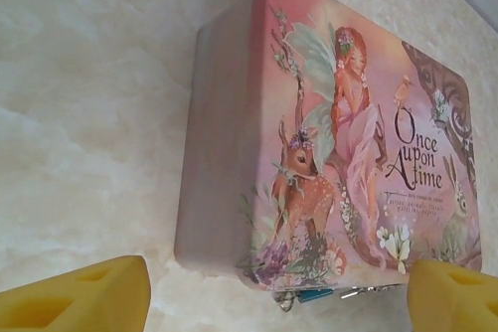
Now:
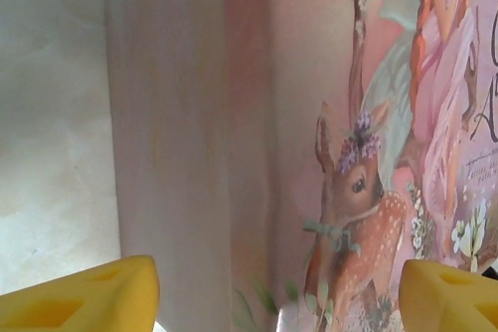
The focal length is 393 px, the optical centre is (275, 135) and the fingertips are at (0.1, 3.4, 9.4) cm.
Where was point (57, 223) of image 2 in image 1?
[141, 177]
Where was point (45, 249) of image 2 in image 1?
[132, 188]
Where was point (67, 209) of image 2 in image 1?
[147, 170]
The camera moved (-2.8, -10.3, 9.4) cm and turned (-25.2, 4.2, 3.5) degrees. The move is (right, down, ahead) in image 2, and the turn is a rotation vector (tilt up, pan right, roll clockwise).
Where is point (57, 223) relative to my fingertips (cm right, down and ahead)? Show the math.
In image 1: (141, 177)
Lens distortion: small
Without the rotation = (141, 177) rotated by (25.2, -4.2, -3.5) degrees = (98, 8)
Disparity in y = 8 − 223 = -215 px
Pixels from centre = 8 − 135 = -127 px
Depth = (focal length × move down − pixels from centre × move ahead) / disparity = (393 × (-10.3) − (-127) × 9.4) / (-215) = (-4047.9 − (-1193.8)) / (-215) = -2854.1 / (-215) = 13.3 cm
Right of the camera = (x − centre x) × depth / focal length = (57 − 275) × 13.3 / 393 = -7.4 cm
Down from the camera = (y − centre y) × depth / focal length = (223 − 135) × 13.3 / 393 = 3.0 cm
From the fingertips = (right, down, depth) − fingertips = (-7.4, 3.0, 13.3) − (0.1, 3.4, 9.4) = (-7.5, -0.4, 3.9) cm
Between the fingers? no
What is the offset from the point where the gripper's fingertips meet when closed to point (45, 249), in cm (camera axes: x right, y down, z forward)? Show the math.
In image 1: (132, 188)
Lens distortion: small
Without the rotation = (132, 188) rotated by (25.2, -4.2, -3.5) degrees = (91, 20)
Disparity in y = 20 − 249 = -229 px
Pixels from centre = 20 − 135 = -115 px
Depth = (focal length × move down − pixels from centre × move ahead) / disparity = (393 × (-10.3) − (-115) × 9.4) / (-229) = (-4047.9 − (-1081)) / (-229) = -2966.9 / (-229) = 13.0 cm
Right of the camera = (x − centre x) × depth / focal length = (45 − 275) × 13.0 / 393 = -7.6 cm
Down from the camera = (y − centre y) × depth / focal length = (249 − 135) × 13.0 / 393 = 3.8 cm
From the fingertips = (right, down, depth) − fingertips = (-7.6, 3.8, 13.0) − (0.1, 3.4, 9.4) = (-7.7, 0.4, 3.6) cm
Between the fingers? no
